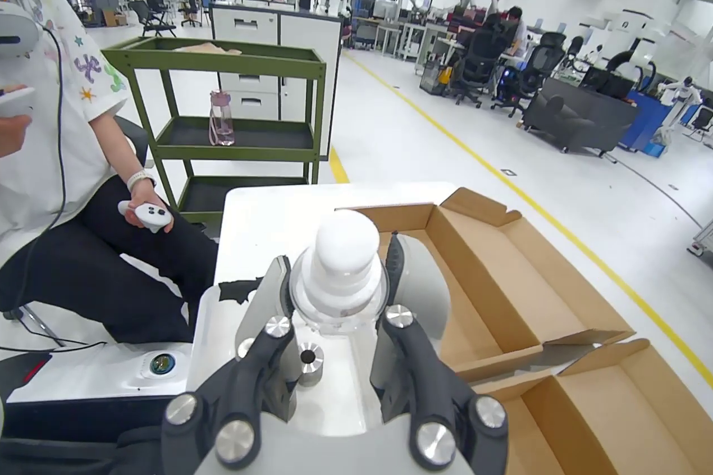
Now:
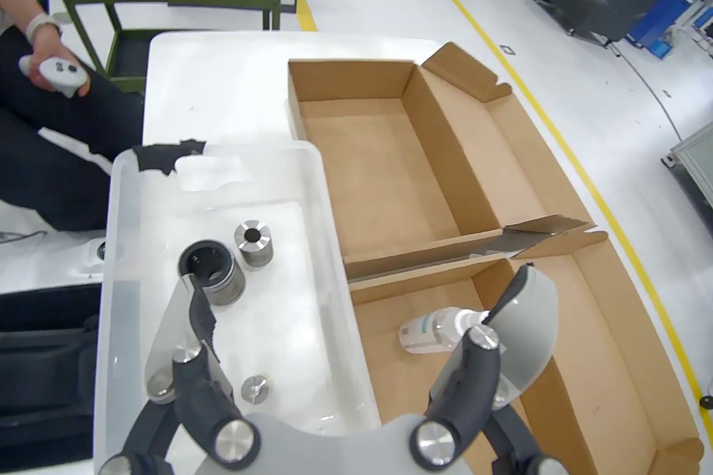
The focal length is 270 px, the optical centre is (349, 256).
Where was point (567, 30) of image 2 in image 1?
[561, 148]
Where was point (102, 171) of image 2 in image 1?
[169, 291]
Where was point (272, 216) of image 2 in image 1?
[324, 339]
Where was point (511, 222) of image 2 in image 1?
[549, 338]
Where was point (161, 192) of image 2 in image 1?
[230, 317]
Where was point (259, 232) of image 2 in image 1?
[313, 354]
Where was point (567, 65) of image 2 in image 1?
[567, 177]
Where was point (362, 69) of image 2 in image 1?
[393, 211]
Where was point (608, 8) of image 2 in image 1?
[593, 126]
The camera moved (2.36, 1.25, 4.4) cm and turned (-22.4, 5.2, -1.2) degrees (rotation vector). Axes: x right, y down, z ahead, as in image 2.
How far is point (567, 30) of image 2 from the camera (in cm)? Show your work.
Match in image 1: (561, 148)
Lens distortion: too large to triangulate
Estimated depth ≈ 231.3 cm
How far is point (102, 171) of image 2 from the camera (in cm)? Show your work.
Match in image 1: (169, 291)
Lens distortion: too large to triangulate
Estimated depth ≈ 52.7 cm
